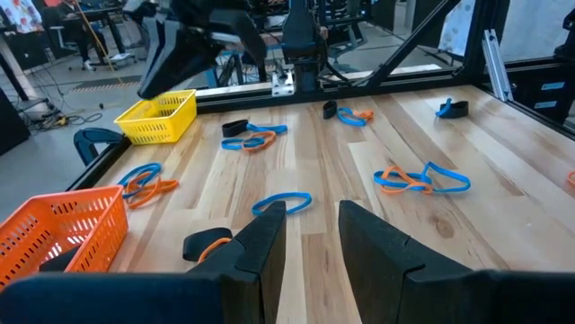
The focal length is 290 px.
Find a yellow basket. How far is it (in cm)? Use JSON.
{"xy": [154, 122], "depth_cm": 52.6}
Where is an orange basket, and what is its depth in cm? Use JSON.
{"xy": [60, 220], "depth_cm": 35.1}
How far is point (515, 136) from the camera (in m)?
0.44
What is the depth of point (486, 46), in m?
0.58
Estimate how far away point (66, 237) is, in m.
0.35
